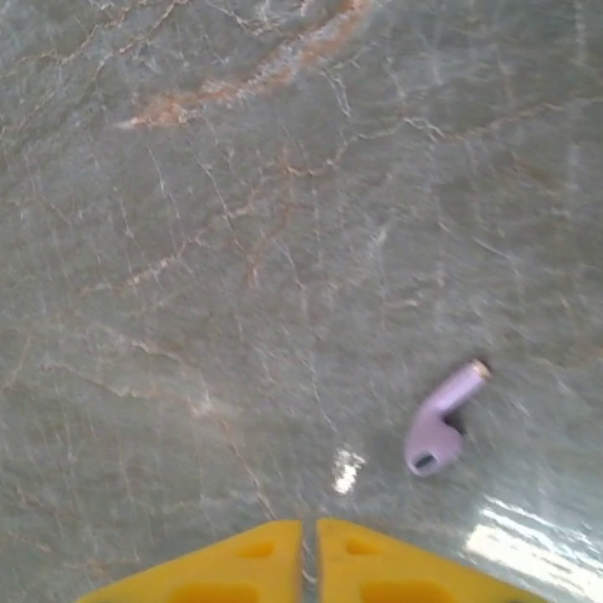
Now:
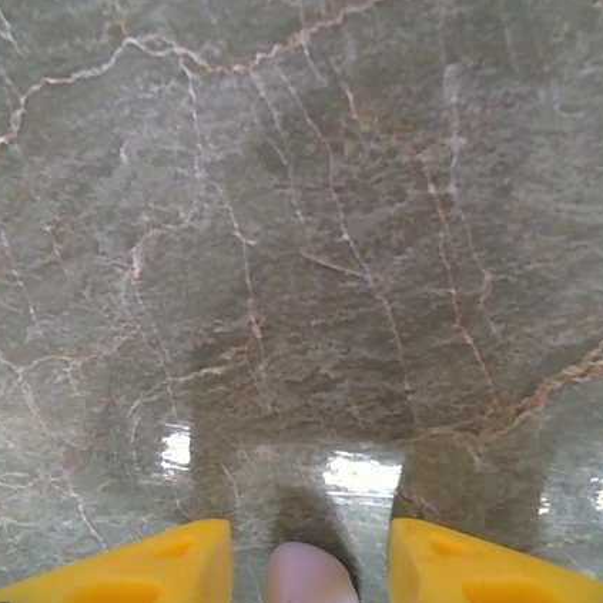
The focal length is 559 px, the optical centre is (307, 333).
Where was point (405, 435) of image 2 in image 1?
[518, 361]
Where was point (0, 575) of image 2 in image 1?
[255, 416]
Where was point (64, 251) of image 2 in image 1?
[346, 224]
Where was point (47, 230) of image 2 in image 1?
[340, 211]
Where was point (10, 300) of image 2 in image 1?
[310, 247]
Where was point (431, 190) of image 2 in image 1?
[553, 211]
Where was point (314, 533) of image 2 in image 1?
[450, 420]
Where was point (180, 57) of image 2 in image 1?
[429, 130]
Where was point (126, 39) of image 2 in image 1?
[404, 119]
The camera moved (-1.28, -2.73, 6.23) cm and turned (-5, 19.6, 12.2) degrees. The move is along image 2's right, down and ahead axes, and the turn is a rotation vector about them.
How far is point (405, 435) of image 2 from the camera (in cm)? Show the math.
In image 1: (518, 361)
Lens distortion: small
Without the rotation = (518, 361) rotated by (5, -19.6, -12.2) degrees = (315, 289)
Parallax in y = 289 - 435 = -146 px
Pixels from centre = 289 - 333 = -44 px
Depth = (focal length · move down - pixels from centre · move ahead) / parallax = (559 · (-2.73) - (-44) · 6.23) / (-146) = (-1526.07 - (-274.12)) / (-146) = -1251.95 / (-146) = 8.6 cm
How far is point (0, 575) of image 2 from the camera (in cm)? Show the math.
In image 1: (255, 416)
Lens distortion: small
Without the rotation = (255, 416) rotated by (5, -19.6, -12.2) degrees = (66, 403)
Parallax in y = 403 - 575 = -172 px
Pixels from centre = 403 - 333 = 70 px
Depth = (focal length · move down - pixels from centre · move ahead) / parallax = (559 · (-2.73) - 70 · 6.23) / (-172) = (-1526.07 - 436.1) / (-172) = -1962.17 / (-172) = 11.4 cm
